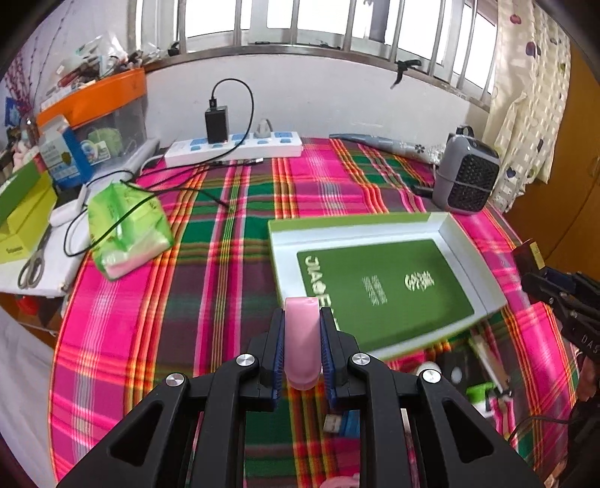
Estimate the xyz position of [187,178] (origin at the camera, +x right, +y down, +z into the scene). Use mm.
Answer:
(-182, -125, 330)

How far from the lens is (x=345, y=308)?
0.201 m

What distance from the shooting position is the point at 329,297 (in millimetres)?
207

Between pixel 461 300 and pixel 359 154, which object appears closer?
pixel 461 300

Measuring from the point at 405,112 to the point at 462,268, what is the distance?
54.4 cm

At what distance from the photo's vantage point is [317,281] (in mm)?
218

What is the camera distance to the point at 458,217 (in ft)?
1.055

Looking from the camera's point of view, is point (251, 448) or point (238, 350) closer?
point (251, 448)

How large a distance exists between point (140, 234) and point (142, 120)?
473 mm

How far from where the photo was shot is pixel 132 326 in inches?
6.65

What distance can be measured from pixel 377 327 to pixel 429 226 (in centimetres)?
16.8

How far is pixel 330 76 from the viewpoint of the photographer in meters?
0.459

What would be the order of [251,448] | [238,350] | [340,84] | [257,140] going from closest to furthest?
[251,448], [238,350], [257,140], [340,84]

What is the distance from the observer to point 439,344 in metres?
0.181

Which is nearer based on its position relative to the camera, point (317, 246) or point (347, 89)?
point (317, 246)

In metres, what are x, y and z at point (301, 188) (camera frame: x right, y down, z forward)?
(0.003, -0.093, 0.314)

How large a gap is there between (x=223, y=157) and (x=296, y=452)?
417mm

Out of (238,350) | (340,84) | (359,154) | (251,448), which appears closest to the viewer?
(251,448)

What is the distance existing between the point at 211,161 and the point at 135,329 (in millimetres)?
302

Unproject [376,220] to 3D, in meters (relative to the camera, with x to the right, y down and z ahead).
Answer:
(0.086, -0.038, 0.246)

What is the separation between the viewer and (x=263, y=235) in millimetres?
253

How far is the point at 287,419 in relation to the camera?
0.138 metres

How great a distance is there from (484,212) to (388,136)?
38.5 cm
